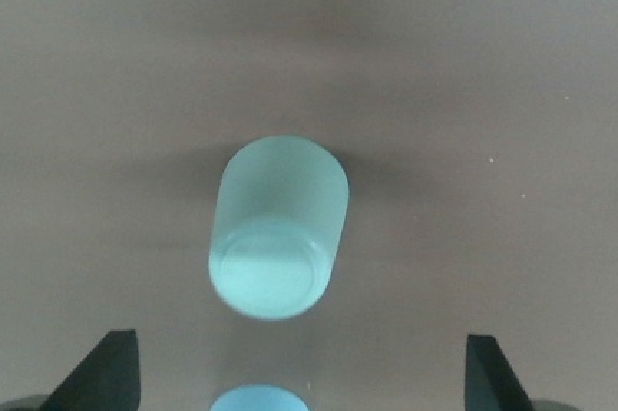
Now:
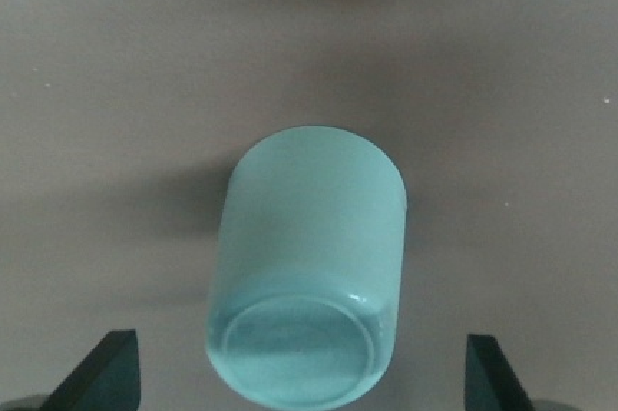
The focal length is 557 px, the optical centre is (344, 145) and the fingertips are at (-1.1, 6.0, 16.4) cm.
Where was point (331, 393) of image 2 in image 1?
[284, 303]
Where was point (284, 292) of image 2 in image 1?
[270, 231]
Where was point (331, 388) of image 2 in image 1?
[285, 299]
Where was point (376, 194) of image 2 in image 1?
[333, 189]
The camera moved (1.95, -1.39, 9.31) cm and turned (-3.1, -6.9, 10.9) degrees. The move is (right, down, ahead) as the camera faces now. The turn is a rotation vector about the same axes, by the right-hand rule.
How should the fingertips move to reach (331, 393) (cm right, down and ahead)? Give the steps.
Same point in image 1: (284, 303)
Lens distortion: small
Corrected for the turn = (284, 303) rotated by (3.1, 6.9, -10.9) degrees = (379, 273)
Disparity in y = 273 − 393 = -120 px
Pixels from centre = 273 − 145 = 128 px
Depth = (focal length × move down − pixels from centre × move ahead) ÷ disparity = (557 × (-1.39) − 128 × 9.31) ÷ (-120) = (-774.23 − 1191.68) ÷ (-120) = -1965.91 ÷ (-120) = 16.4 cm
Right of the camera = (x − centre x) × depth ÷ focal length = (331 − 344) × 16.4 ÷ 557 = -0.4 cm
Down from the camera = (y − centre y) × depth ÷ focal length = (393 − 145) × 16.4 ÷ 557 = 7.3 cm
From the fingertips = (right, down, depth) − fingertips = (-0.4, 7.3, 16.4) − (-1.1, 6.0, 16.4) = (0.7, 1.3, 0.0) cm
Is that point where the fingertips would close? maybe
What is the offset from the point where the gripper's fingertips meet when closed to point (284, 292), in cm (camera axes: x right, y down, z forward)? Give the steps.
Same point in image 1: (270, 231)
Lens distortion: small
Corrected for the turn = (270, 231) rotated by (3.1, 6.9, -10.9) degrees = (352, 206)
Disparity in y = 206 − 292 = -86 px
Pixels from centre = 206 − 145 = 61 px
Depth = (focal length × move down − pixels from centre × move ahead) ÷ disparity = (557 × (-1.39) − 61 × 9.31) ÷ (-86) = (-774.23 − 567.91) ÷ (-86) = -1342.14 ÷ (-86) = 15.6 cm
Right of the camera = (x − centre x) × depth ÷ focal length = (284 − 344) × 15.6 ÷ 557 = -1.7 cm
Down from the camera = (y − centre y) × depth ÷ focal length = (292 − 145) × 15.6 ÷ 557 = 4.1 cm
From the fingertips = (right, down, depth) − fingertips = (-1.7, 4.1, 15.6) − (-1.1, 6.0, 16.4) = (-0.6, -1.9, -0.8) cm
Is that point where the fingertips would close? no
